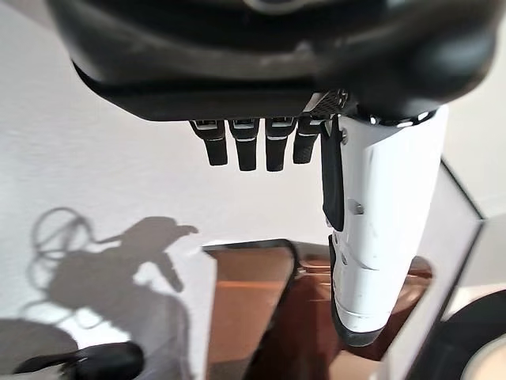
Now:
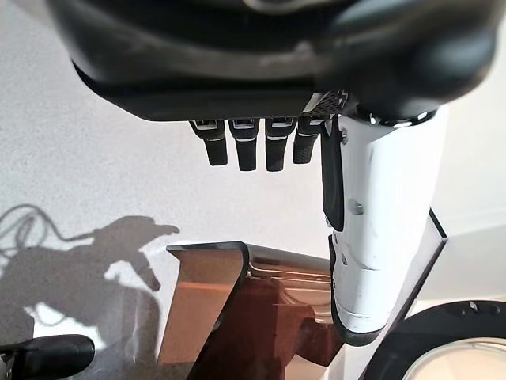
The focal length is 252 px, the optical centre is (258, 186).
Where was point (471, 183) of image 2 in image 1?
out of view
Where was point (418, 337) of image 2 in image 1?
[475, 327]
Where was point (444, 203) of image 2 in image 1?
[479, 183]
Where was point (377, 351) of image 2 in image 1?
[425, 344]
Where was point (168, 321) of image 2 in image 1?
[211, 320]
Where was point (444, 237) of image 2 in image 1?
[481, 219]
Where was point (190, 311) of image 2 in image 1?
[229, 310]
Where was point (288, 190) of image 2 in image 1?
[314, 182]
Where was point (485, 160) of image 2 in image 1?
out of view
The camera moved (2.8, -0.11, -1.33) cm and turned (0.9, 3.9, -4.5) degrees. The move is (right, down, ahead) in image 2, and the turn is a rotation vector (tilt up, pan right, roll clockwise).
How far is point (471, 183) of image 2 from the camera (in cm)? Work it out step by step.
Same point in image 1: out of view, so can't triangulate
Estimated depth: about 135.2 cm
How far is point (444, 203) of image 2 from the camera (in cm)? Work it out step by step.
Same point in image 1: (479, 183)
Lens distortion: small
Without the rotation = (479, 183) rotated by (-0.9, -3.9, 4.5) degrees = (450, 203)
Parallax in x = 450 - 444 = 6 px, too small to triangulate
Estimated depth: about 143.6 cm
